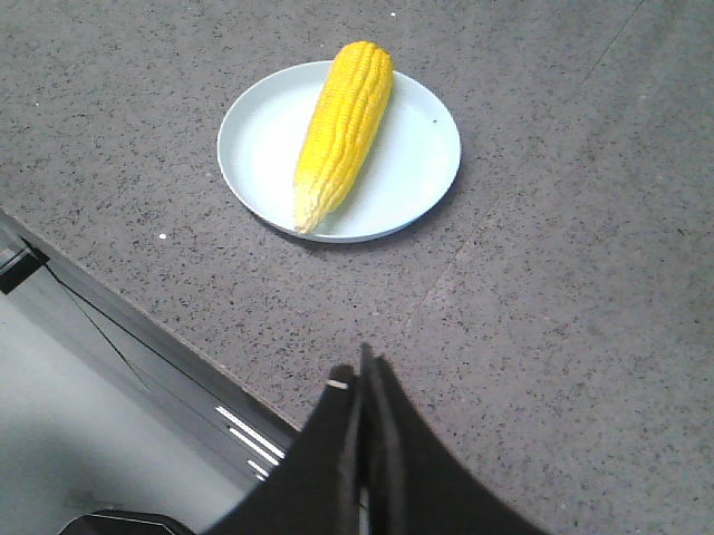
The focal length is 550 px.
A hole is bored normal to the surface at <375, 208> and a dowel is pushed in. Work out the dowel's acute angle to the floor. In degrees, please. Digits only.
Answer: 87
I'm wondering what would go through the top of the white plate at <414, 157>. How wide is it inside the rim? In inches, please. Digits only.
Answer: 7
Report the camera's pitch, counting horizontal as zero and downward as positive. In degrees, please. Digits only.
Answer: 58
